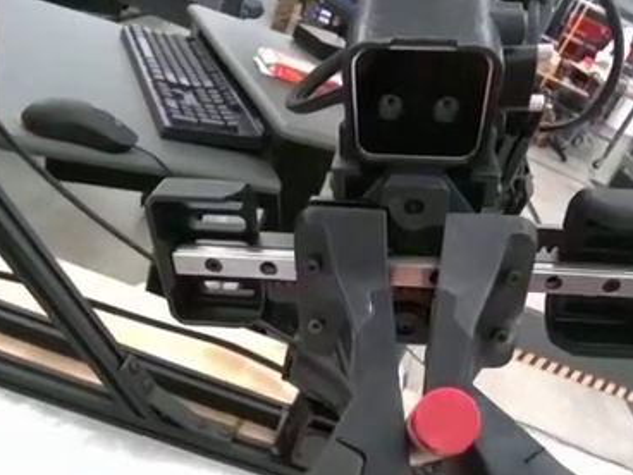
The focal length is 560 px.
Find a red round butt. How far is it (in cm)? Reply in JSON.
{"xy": [444, 420], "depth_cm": 8.5}
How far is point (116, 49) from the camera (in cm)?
93.6
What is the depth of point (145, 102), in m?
0.80
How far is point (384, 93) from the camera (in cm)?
19.8
